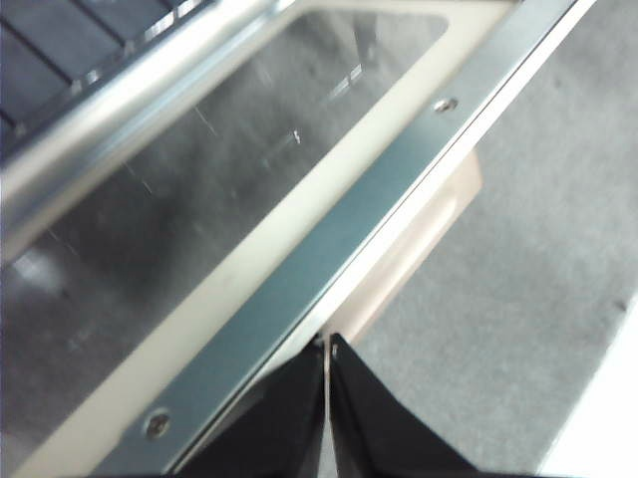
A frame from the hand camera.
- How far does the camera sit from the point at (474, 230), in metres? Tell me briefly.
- I'd estimate 0.285 metres.
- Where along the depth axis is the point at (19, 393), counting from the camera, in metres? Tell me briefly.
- Roughly 0.217 metres from the viewpoint.
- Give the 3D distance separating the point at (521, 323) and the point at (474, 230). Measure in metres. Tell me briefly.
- I'd say 0.063 metres.
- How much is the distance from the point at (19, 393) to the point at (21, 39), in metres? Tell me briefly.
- About 0.182 metres, straight-line.
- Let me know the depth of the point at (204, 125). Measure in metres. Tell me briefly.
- Maybe 0.266 metres.
